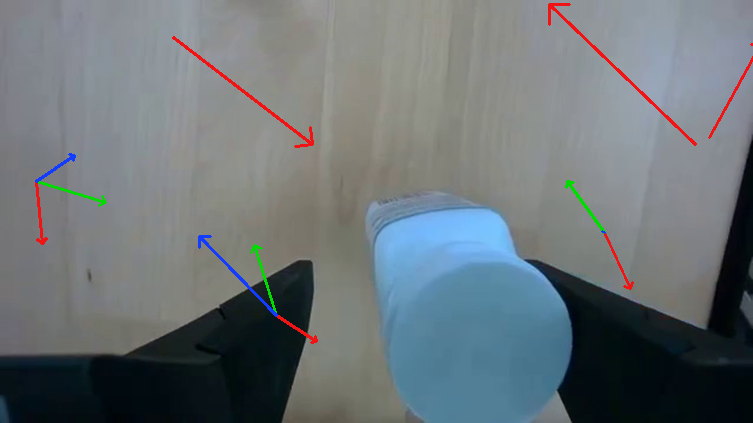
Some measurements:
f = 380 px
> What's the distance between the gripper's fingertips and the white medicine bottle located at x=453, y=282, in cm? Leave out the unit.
4.1
